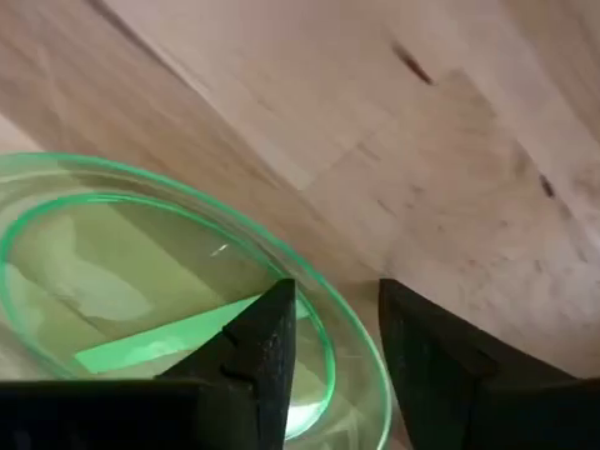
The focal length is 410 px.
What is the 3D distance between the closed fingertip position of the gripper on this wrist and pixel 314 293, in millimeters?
8

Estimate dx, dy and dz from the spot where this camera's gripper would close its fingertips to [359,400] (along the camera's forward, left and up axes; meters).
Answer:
(0.022, -0.007, -0.039)

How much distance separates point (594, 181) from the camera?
0.258 ft

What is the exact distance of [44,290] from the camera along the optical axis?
13.3 centimetres

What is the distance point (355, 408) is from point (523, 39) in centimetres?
11.5

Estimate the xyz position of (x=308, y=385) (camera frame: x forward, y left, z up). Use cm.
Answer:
(13.2, -0.3, -5.2)

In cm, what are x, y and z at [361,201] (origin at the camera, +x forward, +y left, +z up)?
(9.2, -1.4, 0.5)

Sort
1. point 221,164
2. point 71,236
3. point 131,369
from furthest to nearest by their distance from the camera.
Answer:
point 131,369 > point 71,236 > point 221,164

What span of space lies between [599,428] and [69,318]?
5.78 inches

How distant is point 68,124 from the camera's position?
0.322 feet

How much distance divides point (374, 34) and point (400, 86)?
0.011 metres

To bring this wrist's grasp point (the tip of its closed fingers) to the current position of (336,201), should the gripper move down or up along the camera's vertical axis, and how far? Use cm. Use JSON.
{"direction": "up", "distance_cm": 2.4}

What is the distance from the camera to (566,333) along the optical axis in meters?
0.100

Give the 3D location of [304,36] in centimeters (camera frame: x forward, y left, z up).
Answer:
(7.6, -0.1, 3.5)

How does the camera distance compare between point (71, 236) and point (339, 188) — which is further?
point (71, 236)

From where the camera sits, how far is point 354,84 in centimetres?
7.9

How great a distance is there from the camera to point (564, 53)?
0.068 meters

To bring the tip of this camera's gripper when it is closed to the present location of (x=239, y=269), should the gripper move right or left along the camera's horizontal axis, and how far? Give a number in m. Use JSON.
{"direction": "left", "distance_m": 0.029}

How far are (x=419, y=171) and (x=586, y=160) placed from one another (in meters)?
0.031

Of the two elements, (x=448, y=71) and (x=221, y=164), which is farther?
(x=221, y=164)

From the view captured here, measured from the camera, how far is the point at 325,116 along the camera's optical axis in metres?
0.083

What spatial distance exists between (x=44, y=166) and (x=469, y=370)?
0.357 feet

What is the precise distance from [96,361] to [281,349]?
10.4 cm

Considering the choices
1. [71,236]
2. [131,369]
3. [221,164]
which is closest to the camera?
[221,164]

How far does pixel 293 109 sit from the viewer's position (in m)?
0.084

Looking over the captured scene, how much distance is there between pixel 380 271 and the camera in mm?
102

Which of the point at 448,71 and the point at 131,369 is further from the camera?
the point at 131,369
